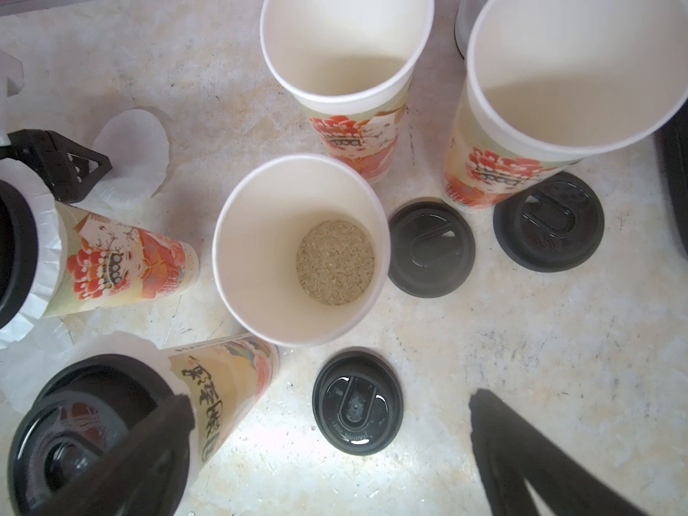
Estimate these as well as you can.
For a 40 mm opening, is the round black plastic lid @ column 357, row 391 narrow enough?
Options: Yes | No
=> No
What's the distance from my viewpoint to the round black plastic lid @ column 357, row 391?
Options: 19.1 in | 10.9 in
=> 10.9 in
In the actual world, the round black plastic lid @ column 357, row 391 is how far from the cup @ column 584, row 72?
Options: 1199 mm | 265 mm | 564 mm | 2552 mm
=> 265 mm
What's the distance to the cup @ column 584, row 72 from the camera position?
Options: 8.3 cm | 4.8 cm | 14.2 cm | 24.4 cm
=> 14.2 cm
